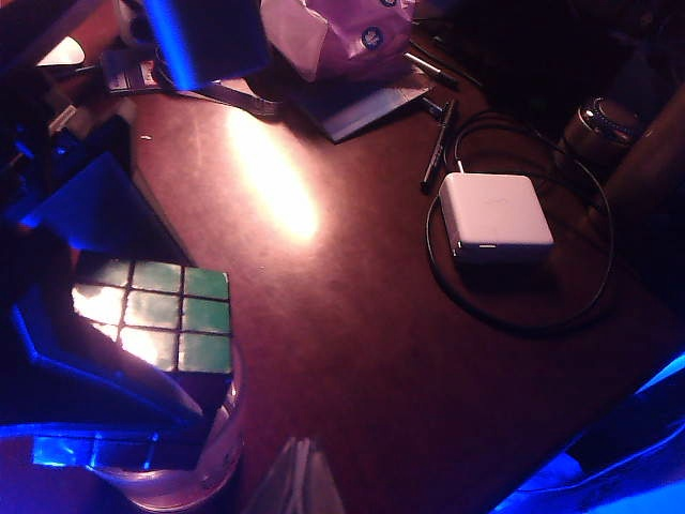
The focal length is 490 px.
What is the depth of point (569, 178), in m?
0.482
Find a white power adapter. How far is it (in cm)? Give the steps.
Pixel: (496, 224)
Edges: (444, 218), (544, 216)
Span in pixels = sqrt((544 - 444)^2 + (218 - 216)^2) = 100 px
Physical span: about 8.3 cm
Distance = focal length * physical span / span in pixels = 490 * 8.3 / 100 = 40.7 cm
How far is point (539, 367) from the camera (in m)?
0.357
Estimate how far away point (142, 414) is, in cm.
14.9
